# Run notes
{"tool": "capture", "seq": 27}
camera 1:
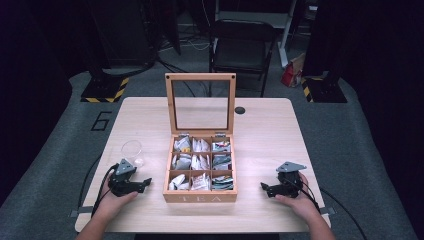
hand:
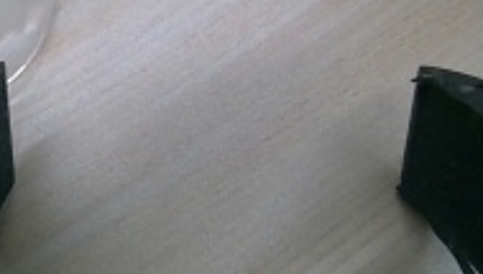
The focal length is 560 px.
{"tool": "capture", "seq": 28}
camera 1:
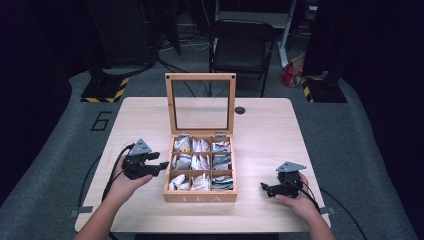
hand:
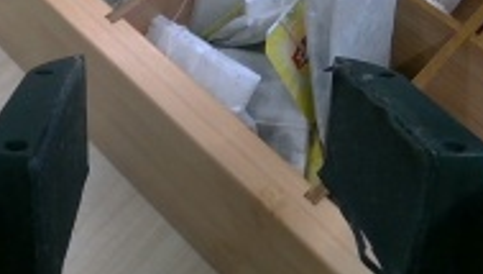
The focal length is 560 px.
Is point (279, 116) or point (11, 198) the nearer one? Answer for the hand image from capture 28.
point (11, 198)
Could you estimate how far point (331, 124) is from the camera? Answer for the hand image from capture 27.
about 113 millimeters
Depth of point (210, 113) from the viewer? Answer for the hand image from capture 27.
about 111 millimeters
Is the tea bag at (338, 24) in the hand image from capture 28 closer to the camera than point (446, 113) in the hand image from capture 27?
no
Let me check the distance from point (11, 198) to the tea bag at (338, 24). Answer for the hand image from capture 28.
about 97 millimeters
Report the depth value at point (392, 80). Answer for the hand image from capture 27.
about 118 millimeters
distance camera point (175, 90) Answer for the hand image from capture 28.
about 141 millimeters
